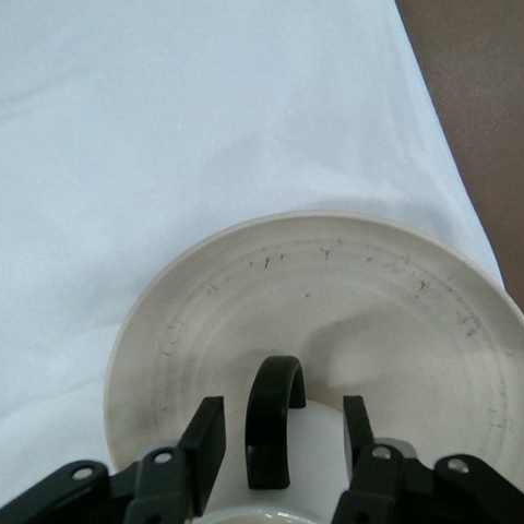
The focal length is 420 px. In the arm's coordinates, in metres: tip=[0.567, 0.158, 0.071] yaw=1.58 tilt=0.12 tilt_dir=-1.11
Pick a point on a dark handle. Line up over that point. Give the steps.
Dark handle: at (277, 392)
Where the gripper would land: (285, 407)
Error right in the picture ≈ -0.004 m
Error up in the picture ≈ 0.003 m
Picture right, in the arm's axes = (cos(yaw), sin(yaw)) = (cos(1.58), sin(1.58)) = (-0.009, 1.000)
Picture up, in the arm's axes = (-sin(yaw), cos(yaw)) = (-1.000, -0.009)
Move = error right × picture right + error up × picture up = -0.004 × (-0.009, 1.000) + 0.003 × (-1.000, -0.009) = (-0.003, -0.004) m
Target = tip + move = (0.567, 0.158) + (-0.003, -0.004) = (0.564, 0.154) m
Length of the move = √((-0.003)² + (-0.004)²) = 0.005 m
Already lined up (within 0.02 m)? 0.005 < 0.02, so yes
